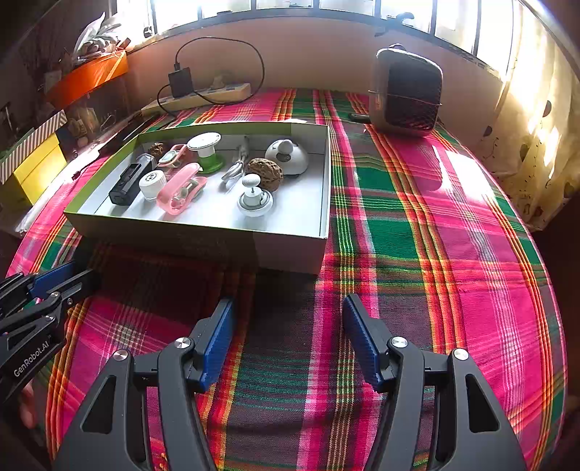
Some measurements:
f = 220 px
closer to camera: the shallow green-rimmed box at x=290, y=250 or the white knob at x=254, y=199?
the shallow green-rimmed box
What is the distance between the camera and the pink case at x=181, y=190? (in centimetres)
about 16 centimetres
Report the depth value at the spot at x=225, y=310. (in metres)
about 0.10 metres
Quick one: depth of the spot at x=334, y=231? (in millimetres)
about 160 millimetres
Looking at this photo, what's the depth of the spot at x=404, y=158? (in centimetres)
about 23 centimetres
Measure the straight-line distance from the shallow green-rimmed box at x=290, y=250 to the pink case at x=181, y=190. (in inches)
about 4 inches
